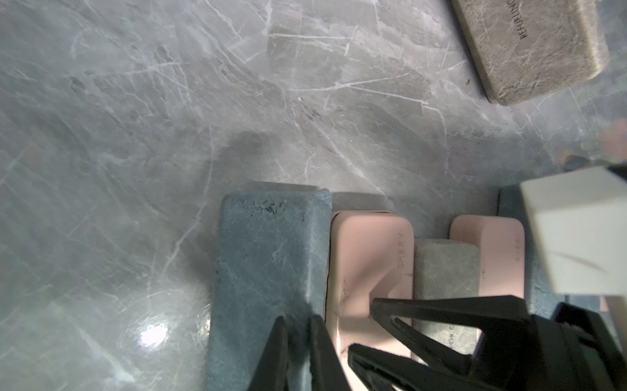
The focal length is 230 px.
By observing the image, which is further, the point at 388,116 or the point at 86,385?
the point at 388,116

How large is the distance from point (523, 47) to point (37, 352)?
38.7 centimetres

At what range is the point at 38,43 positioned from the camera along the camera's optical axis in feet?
0.39

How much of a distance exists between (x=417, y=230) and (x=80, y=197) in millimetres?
252

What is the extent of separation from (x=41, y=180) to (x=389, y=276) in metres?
0.22

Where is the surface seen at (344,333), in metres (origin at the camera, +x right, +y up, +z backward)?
(0.021, -0.087, -0.153)

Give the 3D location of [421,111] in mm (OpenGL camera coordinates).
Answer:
(101, 74, -220)

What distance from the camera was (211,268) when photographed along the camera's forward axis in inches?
5.94

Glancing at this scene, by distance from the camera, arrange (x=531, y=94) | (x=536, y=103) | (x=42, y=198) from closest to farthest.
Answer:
(x=42, y=198), (x=531, y=94), (x=536, y=103)

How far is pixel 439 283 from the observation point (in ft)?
0.59

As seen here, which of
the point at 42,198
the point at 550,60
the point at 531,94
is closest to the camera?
the point at 42,198

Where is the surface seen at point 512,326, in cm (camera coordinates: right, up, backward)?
(9.7, -6.0, -11.5)

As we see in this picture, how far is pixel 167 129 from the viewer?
0.14 meters

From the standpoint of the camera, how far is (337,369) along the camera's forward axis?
0.07 meters

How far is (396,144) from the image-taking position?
0.21 metres

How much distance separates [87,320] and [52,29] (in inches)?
6.24

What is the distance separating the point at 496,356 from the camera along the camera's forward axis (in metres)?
0.12

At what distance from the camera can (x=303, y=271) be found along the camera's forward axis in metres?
0.10

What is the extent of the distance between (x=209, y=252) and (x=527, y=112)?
371 millimetres

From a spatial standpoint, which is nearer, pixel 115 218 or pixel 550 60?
pixel 115 218

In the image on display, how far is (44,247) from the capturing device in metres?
0.12

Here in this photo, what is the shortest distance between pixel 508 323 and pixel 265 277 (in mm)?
120
